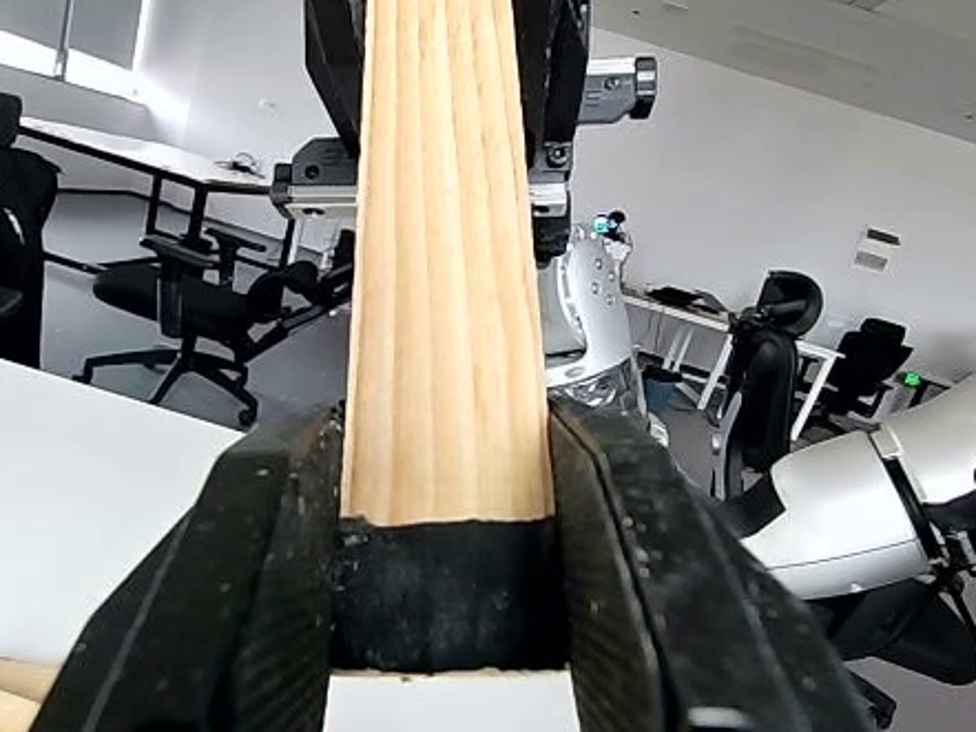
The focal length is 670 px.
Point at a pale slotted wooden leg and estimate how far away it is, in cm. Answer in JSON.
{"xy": [445, 401], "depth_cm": 9.1}
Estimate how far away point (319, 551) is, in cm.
7.8
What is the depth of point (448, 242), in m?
0.107
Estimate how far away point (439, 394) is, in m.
0.092
